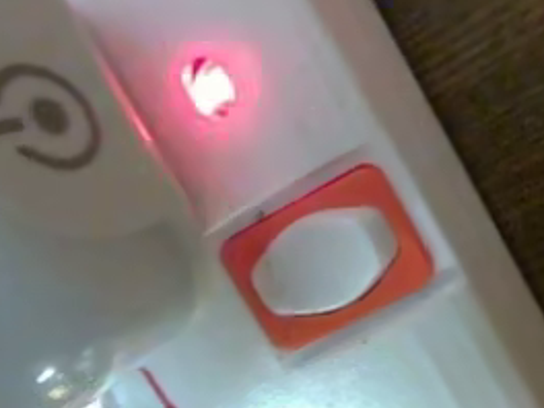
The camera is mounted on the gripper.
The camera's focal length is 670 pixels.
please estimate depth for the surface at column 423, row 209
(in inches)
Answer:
2.9 inches
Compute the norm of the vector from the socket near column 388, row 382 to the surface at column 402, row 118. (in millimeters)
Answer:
31 millimeters
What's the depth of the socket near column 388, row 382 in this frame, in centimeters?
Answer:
7.8 centimeters
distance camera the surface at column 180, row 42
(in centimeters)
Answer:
7.5 centimeters
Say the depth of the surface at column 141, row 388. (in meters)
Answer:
0.092 meters
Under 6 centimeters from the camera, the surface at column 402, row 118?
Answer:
no
